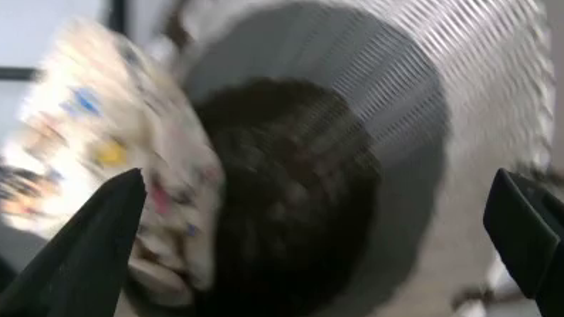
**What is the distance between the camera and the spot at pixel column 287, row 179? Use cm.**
79.8

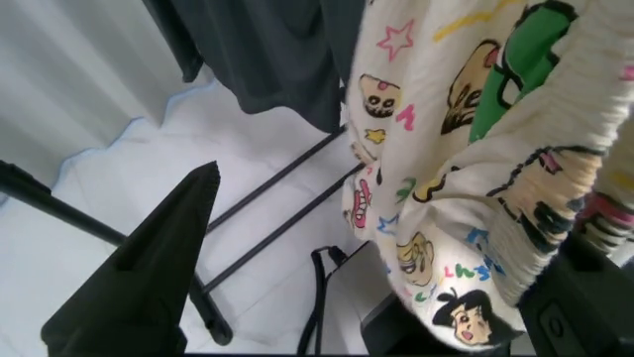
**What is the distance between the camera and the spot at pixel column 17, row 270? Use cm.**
91.3

